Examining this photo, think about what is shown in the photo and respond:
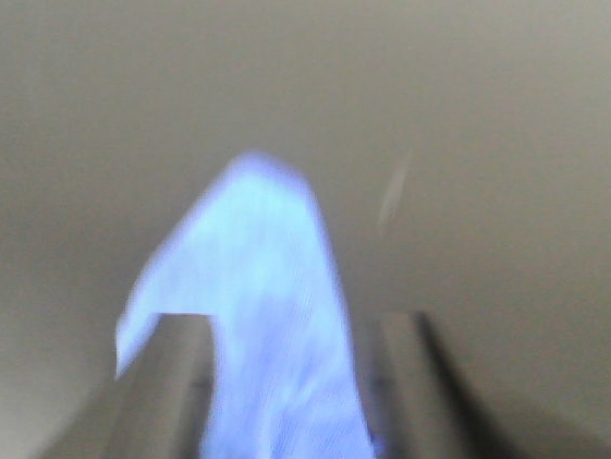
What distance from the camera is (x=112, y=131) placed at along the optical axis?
278mm

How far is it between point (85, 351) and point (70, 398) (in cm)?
1.9

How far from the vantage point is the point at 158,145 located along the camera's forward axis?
0.281 metres

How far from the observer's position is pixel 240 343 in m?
0.211

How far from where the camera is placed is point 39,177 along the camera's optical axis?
0.258 m

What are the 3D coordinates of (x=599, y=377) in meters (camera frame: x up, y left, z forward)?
(-0.075, -0.148, 0.282)

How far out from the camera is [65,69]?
11.32 inches

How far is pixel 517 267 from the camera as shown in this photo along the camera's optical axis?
298 millimetres

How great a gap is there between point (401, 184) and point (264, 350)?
13.7 centimetres

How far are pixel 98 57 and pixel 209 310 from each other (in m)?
0.167

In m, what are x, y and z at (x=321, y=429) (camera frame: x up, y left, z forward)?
(-0.077, -0.006, 0.212)

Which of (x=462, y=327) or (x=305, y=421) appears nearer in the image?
(x=305, y=421)

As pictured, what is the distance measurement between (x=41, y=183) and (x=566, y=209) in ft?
0.945

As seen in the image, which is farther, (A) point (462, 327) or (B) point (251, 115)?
(B) point (251, 115)

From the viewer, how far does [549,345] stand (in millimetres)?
283

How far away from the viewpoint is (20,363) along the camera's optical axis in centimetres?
22.5

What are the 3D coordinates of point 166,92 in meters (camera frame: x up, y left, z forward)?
(0.076, 0.077, 0.296)

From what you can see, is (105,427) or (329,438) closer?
(105,427)

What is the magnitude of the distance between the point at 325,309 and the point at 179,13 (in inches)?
8.06

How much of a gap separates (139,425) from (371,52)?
0.308 meters

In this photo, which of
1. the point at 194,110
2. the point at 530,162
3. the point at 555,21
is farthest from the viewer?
the point at 555,21

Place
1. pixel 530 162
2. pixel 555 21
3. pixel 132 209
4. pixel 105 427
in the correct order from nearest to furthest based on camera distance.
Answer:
1. pixel 105 427
2. pixel 132 209
3. pixel 530 162
4. pixel 555 21

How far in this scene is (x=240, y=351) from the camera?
0.210 m
